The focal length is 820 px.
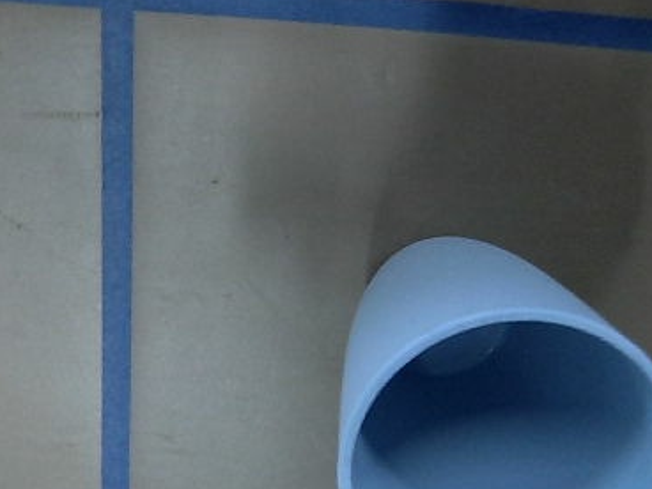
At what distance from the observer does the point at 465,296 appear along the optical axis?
0.636 ft

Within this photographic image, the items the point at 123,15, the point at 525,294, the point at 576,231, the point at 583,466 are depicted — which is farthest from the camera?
the point at 576,231

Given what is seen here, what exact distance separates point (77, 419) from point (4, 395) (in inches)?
1.03

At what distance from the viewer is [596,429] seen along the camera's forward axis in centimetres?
22.5

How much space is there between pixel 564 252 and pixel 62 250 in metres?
0.169

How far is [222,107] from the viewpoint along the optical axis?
0.261 meters

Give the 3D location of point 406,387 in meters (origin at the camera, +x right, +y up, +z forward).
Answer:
(0.028, -0.049, 0.281)

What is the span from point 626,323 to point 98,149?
189mm

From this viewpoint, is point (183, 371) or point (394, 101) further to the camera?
point (183, 371)

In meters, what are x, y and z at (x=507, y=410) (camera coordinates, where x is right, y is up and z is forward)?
(0.059, -0.054, 0.263)

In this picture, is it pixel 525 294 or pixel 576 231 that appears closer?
pixel 525 294

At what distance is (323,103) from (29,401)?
0.148m

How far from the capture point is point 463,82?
25.9 centimetres

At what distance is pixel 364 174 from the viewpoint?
10.56 inches

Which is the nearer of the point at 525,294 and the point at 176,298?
the point at 525,294

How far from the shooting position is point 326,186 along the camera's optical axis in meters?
0.269

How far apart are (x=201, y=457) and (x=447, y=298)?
0.469 feet

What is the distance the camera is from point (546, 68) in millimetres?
258

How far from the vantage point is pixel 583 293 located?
28.1cm

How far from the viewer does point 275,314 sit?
28.3 centimetres

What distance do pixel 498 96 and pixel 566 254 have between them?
0.194ft

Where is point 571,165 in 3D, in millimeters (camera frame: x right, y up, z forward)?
(81, 26, 268)

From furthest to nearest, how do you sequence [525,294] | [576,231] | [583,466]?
[576,231]
[583,466]
[525,294]
